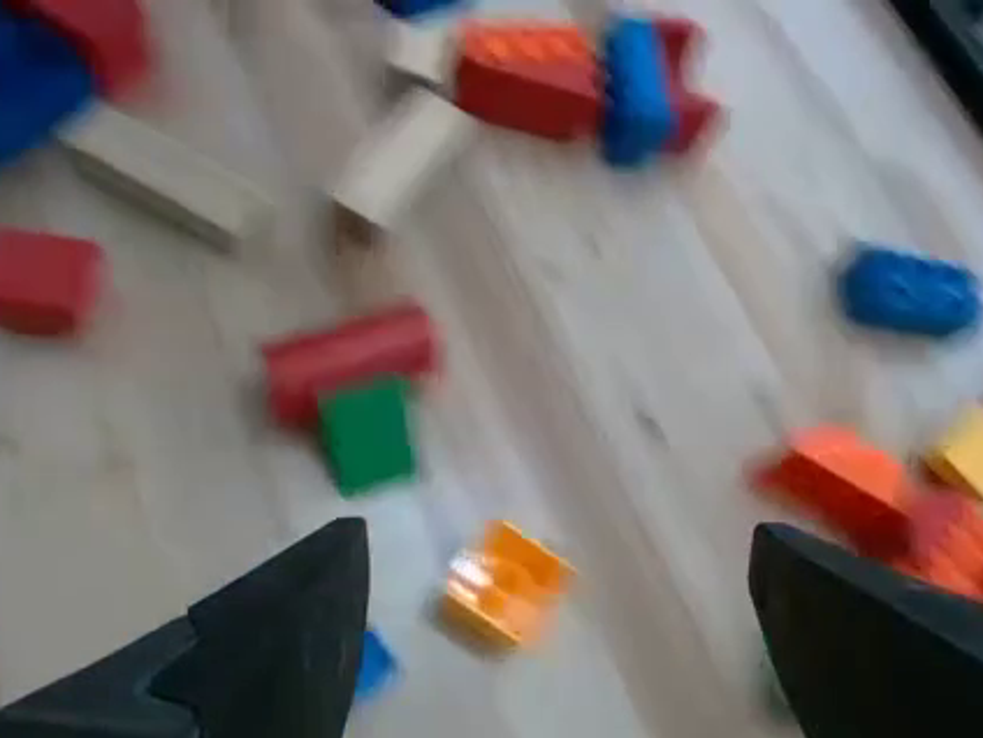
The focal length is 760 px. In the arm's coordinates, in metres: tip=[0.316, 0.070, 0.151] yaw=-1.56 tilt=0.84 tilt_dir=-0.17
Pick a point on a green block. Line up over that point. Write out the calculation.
Green block: pixel (362, 409)
Going straight down, the gripper lands at: (435, 686)
Gap right in the image: about -0.032 m
Gap up in the image: about 0.085 m
Image right, in the arm's axes = (cos(yaw), sin(yaw)) = (cos(-1.56), sin(-1.56)) = (0.011, -1.000)
Image up, in the arm's axes = (-sin(yaw), cos(yaw)) = (1.000, 0.011)
Move = gap right * image right + gap up * image up = -0.032 * (0.011, -1.000) + 0.085 * (1.000, 0.011) = (0.085, 0.033) m
Goal = tip + move = (0.316, 0.070) + (0.085, 0.033) = (0.401, 0.103) m
Distance to move = sqrt(0.085^2 + 0.033^2) = 0.091 m
Already lined up (within 0.02 m)? 0.091 >= 0.02, so no
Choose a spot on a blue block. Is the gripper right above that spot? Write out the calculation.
Blue block: pixel (909, 293)
Going straight down, the gripper lands at: (435, 686)
Gap right in the image: about 0.209 m
Gap up in the image: about 0.176 m
Image right, in the arm's axes = (cos(yaw), sin(yaw)) = (cos(-1.56), sin(-1.56)) = (0.011, -1.000)
Image up, in the arm's axes = (-sin(yaw), cos(yaw)) = (1.000, 0.011)
Move = gap right * image right + gap up * image up = 0.209 * (0.011, -1.000) + 0.176 * (1.000, 0.011) = (0.178, -0.207) m
Goal = tip + move = (0.316, 0.070) + (0.178, -0.207) = (0.494, -0.137) m
Distance to move = sqrt(0.178^2 + (-0.207)^2) = 0.273 m
Lined up (within 0.02 m)? 0.273 >= 0.02, so no
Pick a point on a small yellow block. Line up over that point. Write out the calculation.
Small yellow block: pixel (981, 456)
Going straight down, the gripper lands at: (435, 686)
Gap right in the image: about 0.228 m
Gap up in the image: about 0.099 m
Image right, in the arm's axes = (cos(yaw), sin(yaw)) = (cos(-1.56), sin(-1.56)) = (0.011, -1.000)
Image up, in the arm's axes = (-sin(yaw), cos(yaw)) = (1.000, 0.011)
Move = gap right * image right + gap up * image up = 0.228 * (0.011, -1.000) + 0.099 * (1.000, 0.011) = (0.102, -0.227) m
Goal = tip + move = (0.316, 0.070) + (0.102, -0.227) = (0.418, -0.157) m
Distance to move = sqrt(0.102^2 + (-0.227)^2) = 0.249 m
Already lined up (within 0.02 m)? 0.249 >= 0.02, so no
